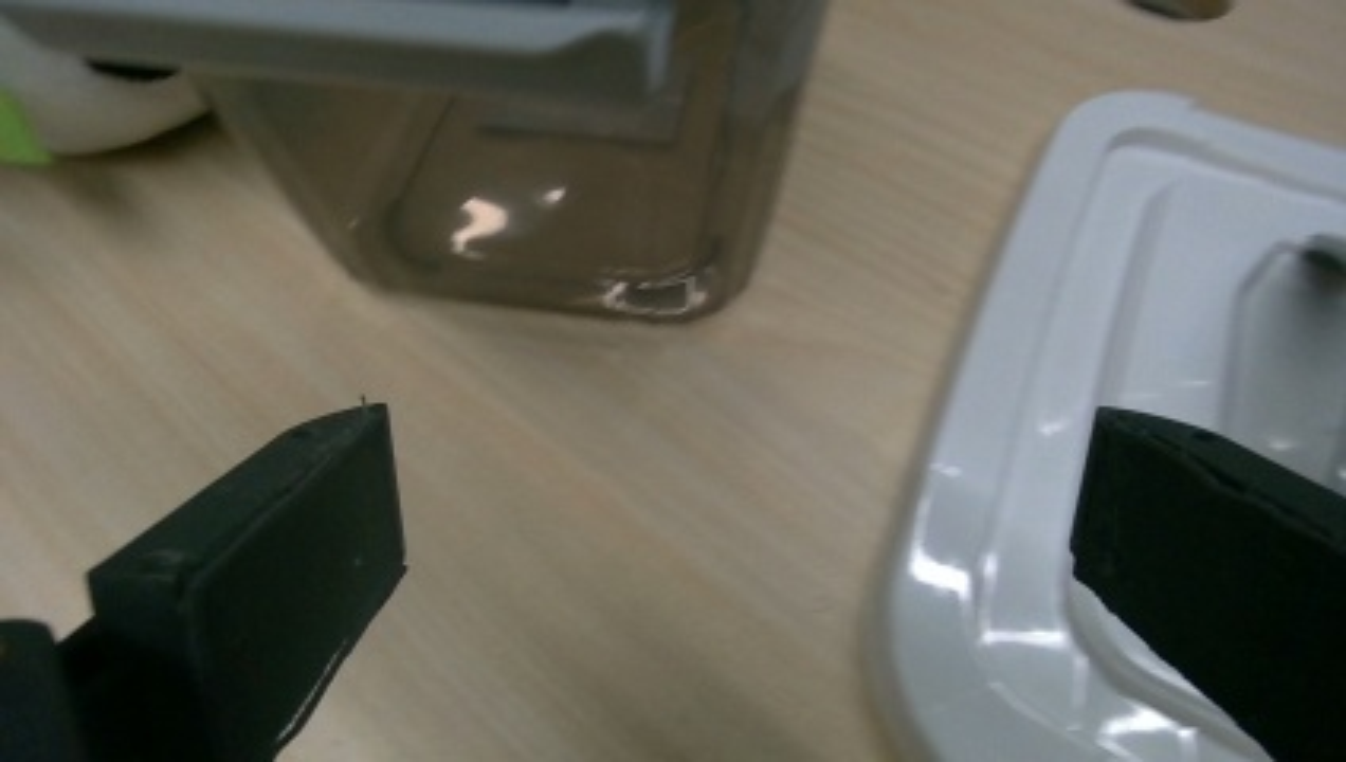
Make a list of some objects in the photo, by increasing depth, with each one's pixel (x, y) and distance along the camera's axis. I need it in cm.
1. white plush toy: [52, 103]; 20.3 cm
2. white plastic lid: [1153, 258]; 20.9 cm

